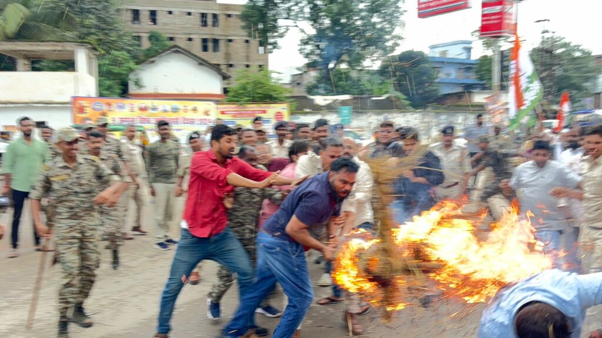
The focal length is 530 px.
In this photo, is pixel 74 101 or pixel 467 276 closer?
pixel 467 276

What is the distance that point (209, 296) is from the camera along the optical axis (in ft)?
16.5

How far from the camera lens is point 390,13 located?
1229 cm

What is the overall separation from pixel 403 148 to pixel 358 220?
92 centimetres

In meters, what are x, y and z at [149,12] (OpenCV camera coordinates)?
(-10.96, -11.34, 38.56)

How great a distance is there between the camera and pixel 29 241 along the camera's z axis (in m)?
8.28

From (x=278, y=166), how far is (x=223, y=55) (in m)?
37.3

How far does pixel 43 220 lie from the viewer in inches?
364

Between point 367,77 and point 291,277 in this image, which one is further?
point 367,77

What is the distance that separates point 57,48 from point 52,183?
735 inches

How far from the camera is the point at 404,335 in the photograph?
4.04 metres

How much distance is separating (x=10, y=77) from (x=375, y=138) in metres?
18.2

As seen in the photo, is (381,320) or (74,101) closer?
(381,320)

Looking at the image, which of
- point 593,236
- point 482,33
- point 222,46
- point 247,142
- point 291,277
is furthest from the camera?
point 222,46

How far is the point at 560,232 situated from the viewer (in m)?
5.33

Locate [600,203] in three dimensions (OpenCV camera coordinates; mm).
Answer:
(2587, 302, 4602)

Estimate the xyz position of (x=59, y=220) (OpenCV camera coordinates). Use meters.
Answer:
(-2.07, 0.45, 4.56)

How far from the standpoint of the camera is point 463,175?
21.2ft

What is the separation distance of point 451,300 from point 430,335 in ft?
1.47

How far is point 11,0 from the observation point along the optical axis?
22734 mm

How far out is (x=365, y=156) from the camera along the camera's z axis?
4.26m

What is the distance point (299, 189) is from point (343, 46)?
37.0 ft

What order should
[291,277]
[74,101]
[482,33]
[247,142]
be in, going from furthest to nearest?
[74,101] > [482,33] > [247,142] > [291,277]
